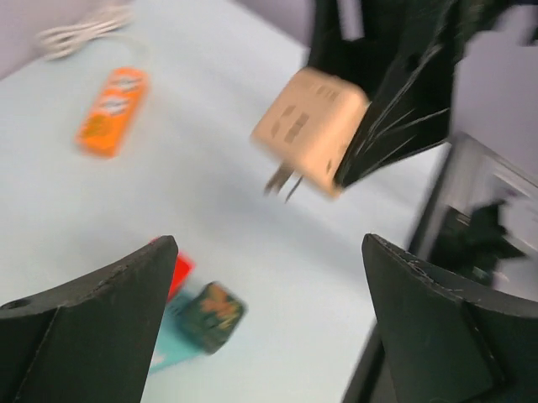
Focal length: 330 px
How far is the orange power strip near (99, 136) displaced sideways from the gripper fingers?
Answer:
0.255 metres to the left
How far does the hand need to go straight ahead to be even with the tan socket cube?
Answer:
0.075 metres
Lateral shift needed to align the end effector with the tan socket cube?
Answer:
0.023 metres to the right
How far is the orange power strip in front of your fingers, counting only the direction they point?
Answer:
0.309 metres
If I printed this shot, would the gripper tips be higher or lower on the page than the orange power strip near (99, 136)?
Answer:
lower
